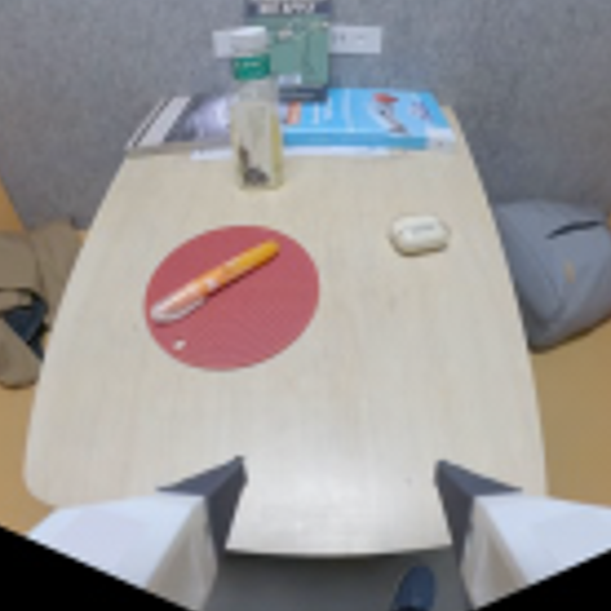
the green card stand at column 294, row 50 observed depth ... 0.525 m.
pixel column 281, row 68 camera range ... 0.547 m.
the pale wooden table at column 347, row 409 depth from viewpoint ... 0.293 m.
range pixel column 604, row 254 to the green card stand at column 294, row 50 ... 0.650 m.
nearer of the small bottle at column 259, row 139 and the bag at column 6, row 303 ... The small bottle.
